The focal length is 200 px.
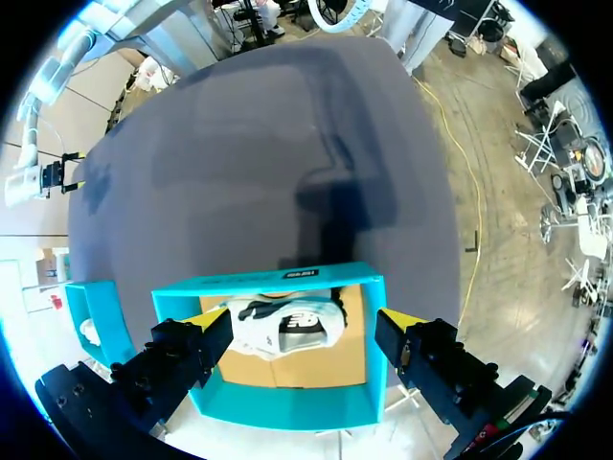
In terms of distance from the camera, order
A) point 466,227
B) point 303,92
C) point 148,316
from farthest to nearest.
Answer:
point 466,227 > point 148,316 > point 303,92

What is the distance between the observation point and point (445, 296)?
35.3cm

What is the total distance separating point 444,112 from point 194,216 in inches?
67.80

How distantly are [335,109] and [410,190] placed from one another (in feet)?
0.779

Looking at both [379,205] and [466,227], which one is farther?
[466,227]

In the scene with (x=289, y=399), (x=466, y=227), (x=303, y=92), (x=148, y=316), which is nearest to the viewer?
(x=289, y=399)

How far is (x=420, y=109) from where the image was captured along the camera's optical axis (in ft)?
1.193

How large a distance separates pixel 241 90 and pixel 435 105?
146.8 cm

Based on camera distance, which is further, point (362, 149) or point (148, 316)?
point (148, 316)

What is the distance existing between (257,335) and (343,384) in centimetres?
25.9

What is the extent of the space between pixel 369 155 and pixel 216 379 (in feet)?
2.057

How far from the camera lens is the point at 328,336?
28.2 centimetres

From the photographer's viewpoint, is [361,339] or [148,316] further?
[148,316]

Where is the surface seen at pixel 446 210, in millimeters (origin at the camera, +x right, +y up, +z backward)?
(304, 52, -357)

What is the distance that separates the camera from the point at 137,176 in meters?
0.438

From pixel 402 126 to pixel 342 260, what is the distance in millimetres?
327

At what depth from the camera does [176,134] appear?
16.70 inches

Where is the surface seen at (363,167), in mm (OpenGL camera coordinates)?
(116, 134, -377)

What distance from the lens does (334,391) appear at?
0.353 m

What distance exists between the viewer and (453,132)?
1058 mm

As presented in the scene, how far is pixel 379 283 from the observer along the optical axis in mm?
234

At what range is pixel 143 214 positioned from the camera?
43.1 cm

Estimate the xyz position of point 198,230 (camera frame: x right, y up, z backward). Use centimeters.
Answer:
(-23.8, 0.9, -41.0)
